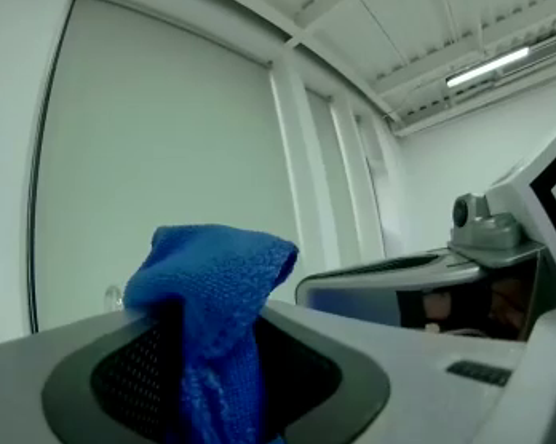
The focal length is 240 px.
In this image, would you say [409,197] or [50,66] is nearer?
[50,66]

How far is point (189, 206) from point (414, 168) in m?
3.994

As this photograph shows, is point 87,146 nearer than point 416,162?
Yes

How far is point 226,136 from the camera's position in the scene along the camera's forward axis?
4.456ft

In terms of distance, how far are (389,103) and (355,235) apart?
2181mm

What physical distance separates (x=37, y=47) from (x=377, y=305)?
3.923 ft

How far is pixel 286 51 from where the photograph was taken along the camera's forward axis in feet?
5.784

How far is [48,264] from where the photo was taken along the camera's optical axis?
2.016ft

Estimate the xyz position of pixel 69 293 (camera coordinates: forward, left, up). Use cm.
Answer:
(66.2, 73.0, -29.1)

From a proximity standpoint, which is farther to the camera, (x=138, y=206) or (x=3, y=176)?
(x=138, y=206)

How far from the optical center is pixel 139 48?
0.947 metres

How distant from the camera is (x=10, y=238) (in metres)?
0.433

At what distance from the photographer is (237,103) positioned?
4.836ft

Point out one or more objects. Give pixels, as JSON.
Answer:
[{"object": "bunched blue terry cloth", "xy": [214, 358]}]

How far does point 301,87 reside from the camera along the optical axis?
1873 mm

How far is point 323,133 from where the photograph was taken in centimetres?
240.0

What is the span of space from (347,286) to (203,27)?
1.832 meters

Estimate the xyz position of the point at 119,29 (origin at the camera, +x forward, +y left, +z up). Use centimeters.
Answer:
(84.9, 80.3, 103.3)
